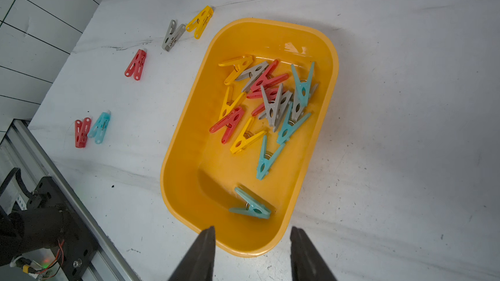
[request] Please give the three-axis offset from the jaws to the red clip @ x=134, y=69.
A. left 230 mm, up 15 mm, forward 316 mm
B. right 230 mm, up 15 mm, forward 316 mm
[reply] A
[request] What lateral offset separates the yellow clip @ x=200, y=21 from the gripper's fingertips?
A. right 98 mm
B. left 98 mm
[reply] B
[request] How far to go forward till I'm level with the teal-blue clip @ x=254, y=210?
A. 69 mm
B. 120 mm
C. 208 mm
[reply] B
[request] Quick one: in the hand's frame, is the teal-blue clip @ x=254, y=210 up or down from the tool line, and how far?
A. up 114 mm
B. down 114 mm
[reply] B
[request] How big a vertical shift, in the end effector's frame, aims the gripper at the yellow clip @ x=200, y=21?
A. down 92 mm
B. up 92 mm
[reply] B
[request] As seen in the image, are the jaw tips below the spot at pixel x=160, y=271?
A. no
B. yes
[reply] A
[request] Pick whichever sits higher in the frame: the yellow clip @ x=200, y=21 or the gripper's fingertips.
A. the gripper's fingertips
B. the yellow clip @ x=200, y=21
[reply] B
